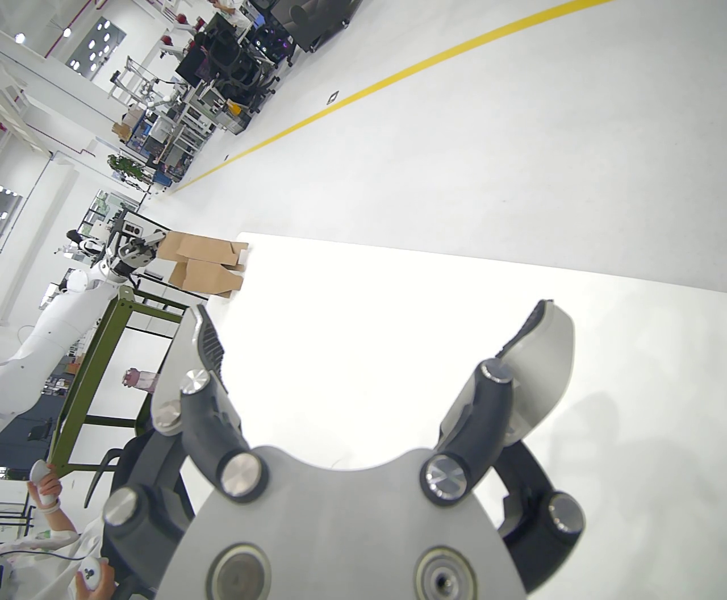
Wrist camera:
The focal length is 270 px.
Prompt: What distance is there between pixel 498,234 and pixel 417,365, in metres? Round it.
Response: Straight line: 0.82 metres.

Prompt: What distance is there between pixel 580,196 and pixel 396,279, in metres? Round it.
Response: Straight line: 0.83 metres.

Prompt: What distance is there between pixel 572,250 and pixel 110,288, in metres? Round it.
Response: Straight line: 1.30 metres.

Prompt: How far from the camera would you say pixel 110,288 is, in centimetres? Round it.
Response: Maybe 68 centimetres.

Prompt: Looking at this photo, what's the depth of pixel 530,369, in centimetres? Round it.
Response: Roughly 7 centimetres.

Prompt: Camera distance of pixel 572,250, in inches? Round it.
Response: Estimated at 31 inches.

